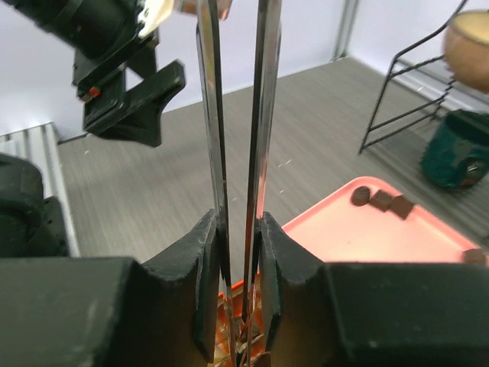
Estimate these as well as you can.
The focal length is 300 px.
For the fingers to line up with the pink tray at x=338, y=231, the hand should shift 126 mm right.
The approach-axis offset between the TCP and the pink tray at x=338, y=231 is 125 mm.
